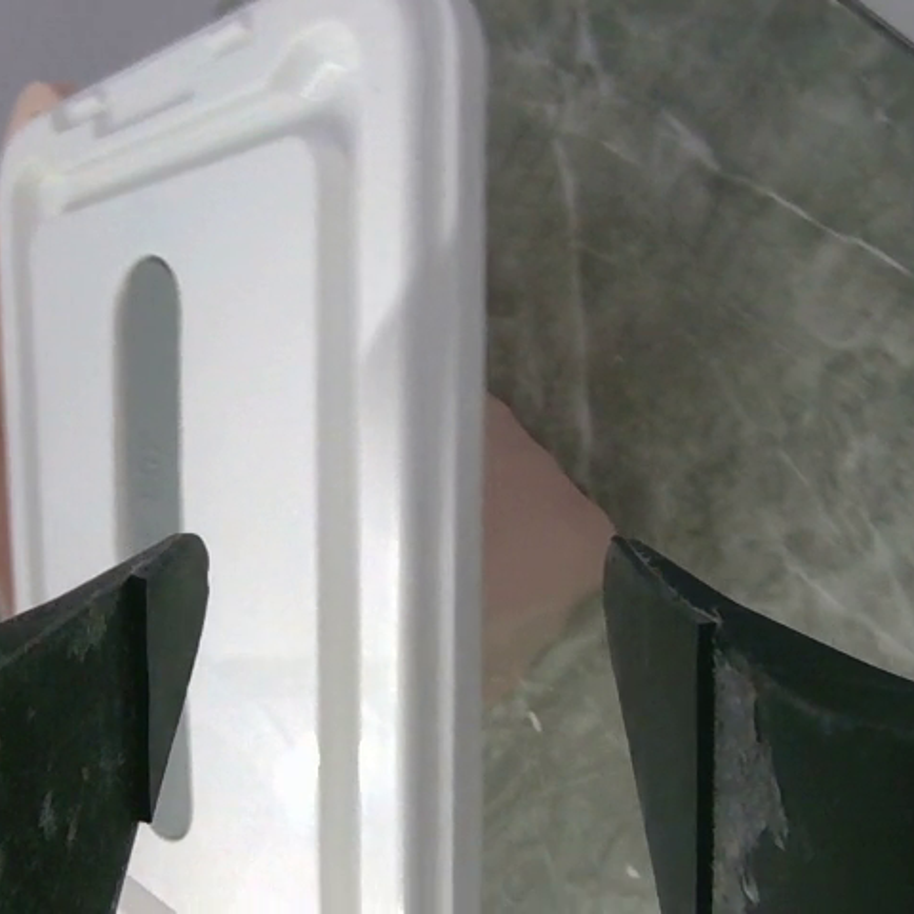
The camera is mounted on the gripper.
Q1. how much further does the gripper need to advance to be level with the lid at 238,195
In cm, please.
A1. Ignoring sideways offset, the lid at 238,195 is ahead of the fingertips along the approach axis by 10.1 cm.

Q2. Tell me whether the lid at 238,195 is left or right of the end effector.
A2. Measured against the claw, the lid at 238,195 lies left.

